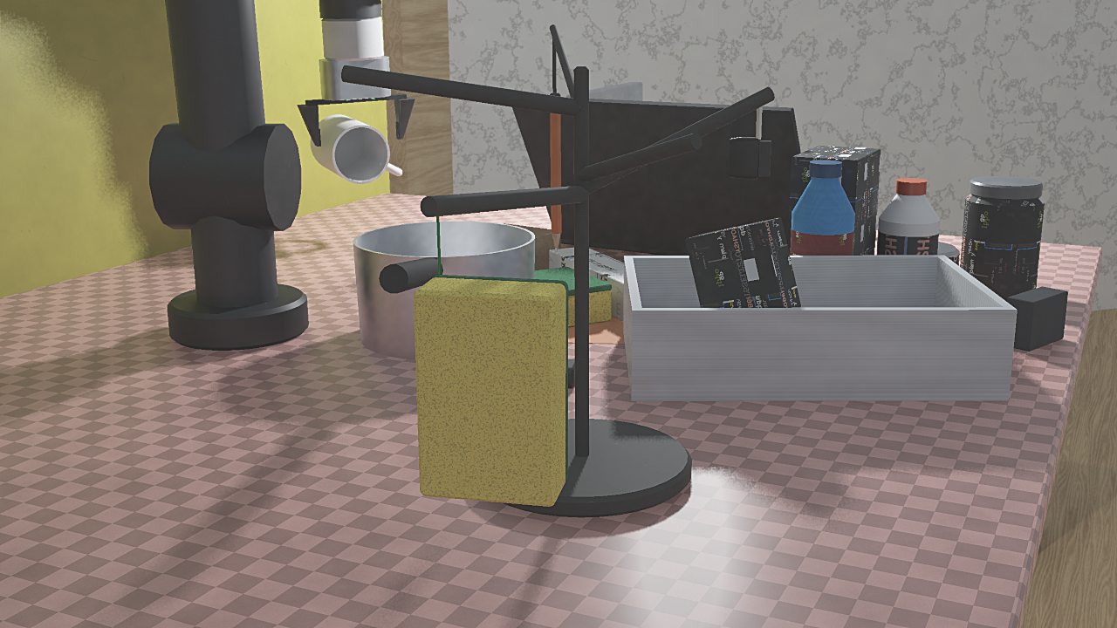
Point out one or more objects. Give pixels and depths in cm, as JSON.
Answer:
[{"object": "mug", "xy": [352, 150], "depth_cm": 160.3}]

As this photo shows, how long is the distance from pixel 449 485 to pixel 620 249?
913mm

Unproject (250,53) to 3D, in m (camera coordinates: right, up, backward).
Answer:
(-0.277, 0.233, -1.096)

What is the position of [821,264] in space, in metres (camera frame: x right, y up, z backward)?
(0.246, 0.046, -1.144)

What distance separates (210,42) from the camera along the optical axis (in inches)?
42.15

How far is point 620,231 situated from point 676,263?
1.228ft

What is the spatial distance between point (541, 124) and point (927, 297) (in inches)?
20.36

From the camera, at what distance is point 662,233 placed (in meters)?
1.483

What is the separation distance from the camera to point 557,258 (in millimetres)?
1337

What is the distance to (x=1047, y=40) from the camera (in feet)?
14.651

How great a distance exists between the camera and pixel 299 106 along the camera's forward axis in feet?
4.947

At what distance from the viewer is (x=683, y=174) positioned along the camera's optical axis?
1400 millimetres

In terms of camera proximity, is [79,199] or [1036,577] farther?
[1036,577]

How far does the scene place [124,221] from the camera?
1474 mm

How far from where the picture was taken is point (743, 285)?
40.16 inches

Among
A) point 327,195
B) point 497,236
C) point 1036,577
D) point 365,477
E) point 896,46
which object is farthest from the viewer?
point 896,46

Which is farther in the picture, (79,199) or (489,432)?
(79,199)

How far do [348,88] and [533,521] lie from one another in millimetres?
883
